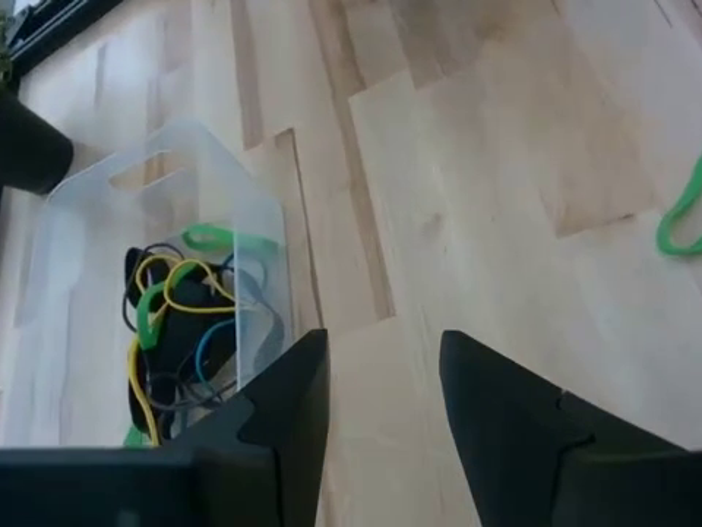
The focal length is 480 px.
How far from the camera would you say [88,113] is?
47.0 centimetres

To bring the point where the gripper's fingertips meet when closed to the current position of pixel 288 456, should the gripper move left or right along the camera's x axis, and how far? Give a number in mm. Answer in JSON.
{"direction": "left", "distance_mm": 17}

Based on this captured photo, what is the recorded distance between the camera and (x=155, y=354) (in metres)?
0.283

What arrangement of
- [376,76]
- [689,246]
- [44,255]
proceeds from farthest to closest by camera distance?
[44,255]
[376,76]
[689,246]

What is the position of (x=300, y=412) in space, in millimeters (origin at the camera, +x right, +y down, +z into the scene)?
(-7, 22, 69)

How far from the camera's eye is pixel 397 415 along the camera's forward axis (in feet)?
0.778

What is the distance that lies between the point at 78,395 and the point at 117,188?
17.5 cm

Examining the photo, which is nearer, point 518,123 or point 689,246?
point 689,246

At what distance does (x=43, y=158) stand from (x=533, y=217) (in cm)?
42.9

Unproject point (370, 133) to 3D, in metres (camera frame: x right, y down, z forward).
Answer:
(0.012, -0.081, 0.299)

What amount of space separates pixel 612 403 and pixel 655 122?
13.3 centimetres

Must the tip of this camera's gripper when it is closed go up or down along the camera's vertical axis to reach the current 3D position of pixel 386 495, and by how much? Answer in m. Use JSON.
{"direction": "down", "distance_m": 0.092}

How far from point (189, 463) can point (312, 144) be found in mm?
301

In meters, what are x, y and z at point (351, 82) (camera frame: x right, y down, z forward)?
(0.000, -0.122, 0.321)

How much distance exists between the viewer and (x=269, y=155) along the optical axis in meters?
0.334

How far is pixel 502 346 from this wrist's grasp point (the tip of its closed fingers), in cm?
13.3

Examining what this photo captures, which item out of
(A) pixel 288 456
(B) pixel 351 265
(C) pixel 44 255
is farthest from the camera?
(C) pixel 44 255

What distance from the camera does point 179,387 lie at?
0.277 m

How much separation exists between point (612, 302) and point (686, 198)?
0.056m

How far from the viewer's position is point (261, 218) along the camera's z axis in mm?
316

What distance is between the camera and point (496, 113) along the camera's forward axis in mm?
265

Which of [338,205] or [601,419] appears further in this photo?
[338,205]

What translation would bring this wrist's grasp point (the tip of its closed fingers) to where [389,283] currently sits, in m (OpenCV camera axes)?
(0.013, -0.009, 0.152)

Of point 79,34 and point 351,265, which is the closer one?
point 351,265

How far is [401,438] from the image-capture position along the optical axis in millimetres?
232

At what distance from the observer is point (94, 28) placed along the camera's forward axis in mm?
520

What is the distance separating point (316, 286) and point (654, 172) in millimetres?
181
